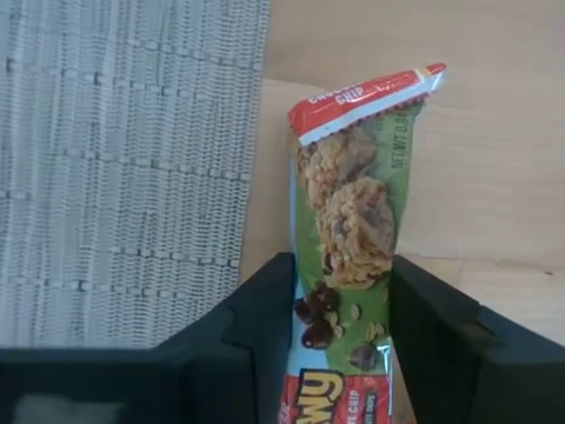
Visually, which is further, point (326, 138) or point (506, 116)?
point (506, 116)

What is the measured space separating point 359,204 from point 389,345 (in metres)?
0.038

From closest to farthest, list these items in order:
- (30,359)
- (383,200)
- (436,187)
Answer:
(30,359)
(383,200)
(436,187)

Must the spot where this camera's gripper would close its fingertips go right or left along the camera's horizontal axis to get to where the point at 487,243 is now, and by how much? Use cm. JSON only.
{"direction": "right", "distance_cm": 4.9}

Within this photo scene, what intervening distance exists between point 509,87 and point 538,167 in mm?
27

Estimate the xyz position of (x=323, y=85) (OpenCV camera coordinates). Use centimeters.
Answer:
(1.2, -3.7, 11.2)

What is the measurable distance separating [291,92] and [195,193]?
0.131 ft

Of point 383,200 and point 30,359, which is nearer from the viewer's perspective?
point 30,359

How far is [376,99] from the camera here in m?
0.097

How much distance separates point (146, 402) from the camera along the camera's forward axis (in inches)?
1.47

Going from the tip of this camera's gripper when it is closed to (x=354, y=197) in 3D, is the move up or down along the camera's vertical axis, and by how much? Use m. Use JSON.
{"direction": "up", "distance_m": 0.022}

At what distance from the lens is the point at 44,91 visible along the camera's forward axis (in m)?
0.107

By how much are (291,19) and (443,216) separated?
0.243 feet

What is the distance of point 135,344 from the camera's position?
0.114 m

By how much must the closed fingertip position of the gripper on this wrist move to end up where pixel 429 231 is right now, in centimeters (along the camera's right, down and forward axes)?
(2.8, -1.3, 0.9)

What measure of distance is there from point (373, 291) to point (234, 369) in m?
0.056

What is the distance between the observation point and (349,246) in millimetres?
96

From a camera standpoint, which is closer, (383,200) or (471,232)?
(383,200)

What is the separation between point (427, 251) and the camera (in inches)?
4.63

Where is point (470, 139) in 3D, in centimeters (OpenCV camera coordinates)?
(5.9, -2.3, 11.6)

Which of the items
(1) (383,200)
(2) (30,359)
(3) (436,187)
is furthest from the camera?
(3) (436,187)

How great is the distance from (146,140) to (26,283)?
2.05 inches

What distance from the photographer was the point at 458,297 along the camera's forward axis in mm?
76

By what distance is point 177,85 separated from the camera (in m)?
0.109

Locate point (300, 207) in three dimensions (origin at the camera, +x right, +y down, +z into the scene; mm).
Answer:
(5, -1, 101)

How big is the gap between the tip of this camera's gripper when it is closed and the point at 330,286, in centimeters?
1.1

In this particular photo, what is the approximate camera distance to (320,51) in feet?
0.364
